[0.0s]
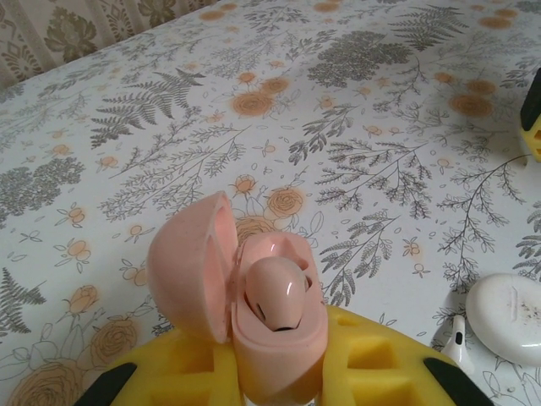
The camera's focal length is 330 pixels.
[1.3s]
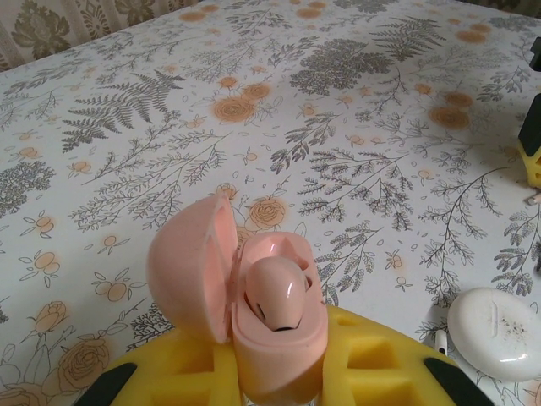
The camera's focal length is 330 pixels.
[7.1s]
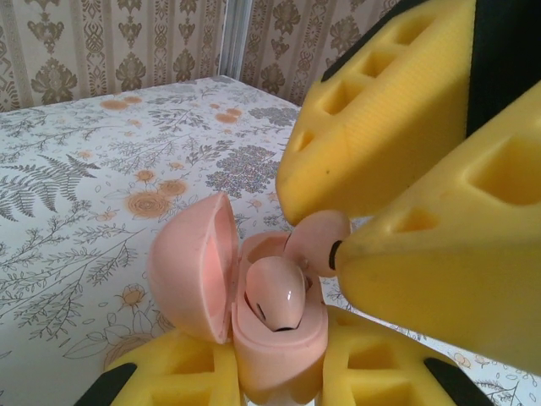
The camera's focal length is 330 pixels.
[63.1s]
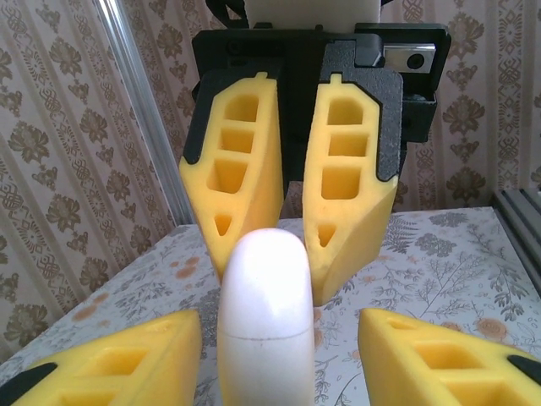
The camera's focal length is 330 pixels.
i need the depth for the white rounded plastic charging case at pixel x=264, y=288 0.066 m
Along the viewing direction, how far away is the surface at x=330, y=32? 0.130 m
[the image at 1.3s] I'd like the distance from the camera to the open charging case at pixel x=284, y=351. 0.061 m
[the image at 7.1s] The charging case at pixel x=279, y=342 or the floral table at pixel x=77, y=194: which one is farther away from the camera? the floral table
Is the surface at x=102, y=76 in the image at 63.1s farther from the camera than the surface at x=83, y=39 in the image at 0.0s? yes
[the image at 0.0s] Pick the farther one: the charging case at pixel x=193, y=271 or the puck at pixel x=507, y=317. the puck
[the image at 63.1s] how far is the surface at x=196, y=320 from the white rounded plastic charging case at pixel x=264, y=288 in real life 0.034 m
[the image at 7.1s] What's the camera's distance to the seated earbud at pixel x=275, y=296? 0.064 m
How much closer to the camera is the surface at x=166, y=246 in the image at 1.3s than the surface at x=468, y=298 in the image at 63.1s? 0.329 m
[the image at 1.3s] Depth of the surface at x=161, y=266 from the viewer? 0.063 m
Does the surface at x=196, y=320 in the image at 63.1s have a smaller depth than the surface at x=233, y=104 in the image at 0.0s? yes
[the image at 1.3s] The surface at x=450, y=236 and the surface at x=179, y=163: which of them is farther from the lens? the surface at x=179, y=163
